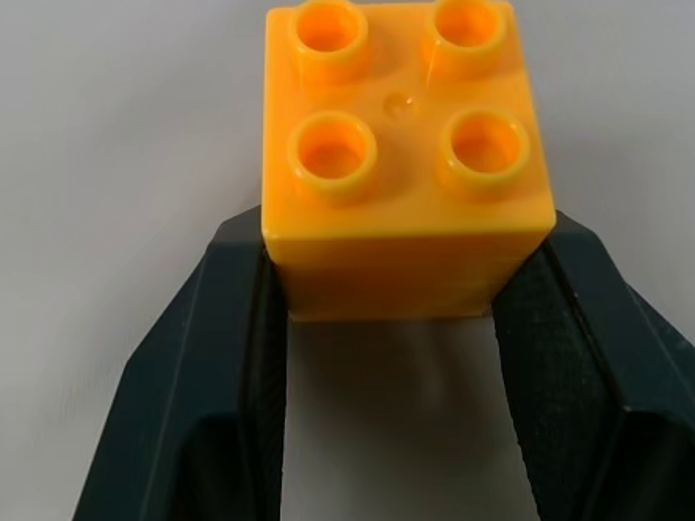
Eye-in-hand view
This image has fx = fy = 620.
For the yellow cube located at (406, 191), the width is 3.3cm.
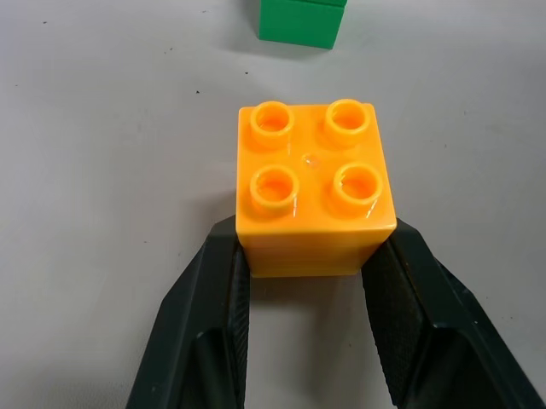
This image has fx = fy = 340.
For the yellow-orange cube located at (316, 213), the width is 3.5cm.
